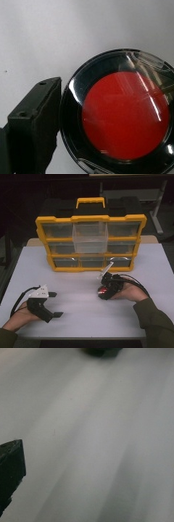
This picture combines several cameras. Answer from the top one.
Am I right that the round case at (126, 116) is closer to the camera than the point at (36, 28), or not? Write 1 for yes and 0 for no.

1

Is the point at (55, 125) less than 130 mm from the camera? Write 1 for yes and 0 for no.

1

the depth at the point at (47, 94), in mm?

The depth is 81 mm.

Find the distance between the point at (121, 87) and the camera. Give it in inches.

Somewhere near 3.3 in.

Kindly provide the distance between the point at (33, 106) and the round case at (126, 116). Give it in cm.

It's about 3.4 cm.

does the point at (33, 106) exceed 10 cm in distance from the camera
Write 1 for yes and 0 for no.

0

